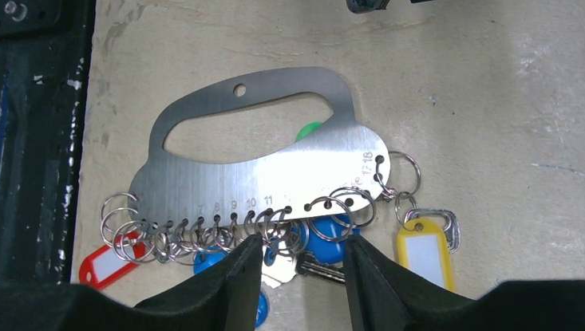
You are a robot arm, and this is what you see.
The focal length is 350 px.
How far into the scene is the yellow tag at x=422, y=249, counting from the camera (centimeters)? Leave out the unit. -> 15.3
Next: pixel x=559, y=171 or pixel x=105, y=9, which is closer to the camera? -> pixel x=559, y=171
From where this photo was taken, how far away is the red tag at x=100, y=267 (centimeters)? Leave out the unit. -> 20.9
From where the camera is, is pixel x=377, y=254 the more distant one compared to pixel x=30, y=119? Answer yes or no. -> no
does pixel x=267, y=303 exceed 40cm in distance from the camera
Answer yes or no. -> no
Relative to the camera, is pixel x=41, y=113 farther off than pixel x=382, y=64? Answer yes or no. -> yes
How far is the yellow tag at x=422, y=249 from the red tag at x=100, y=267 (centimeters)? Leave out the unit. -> 18.3
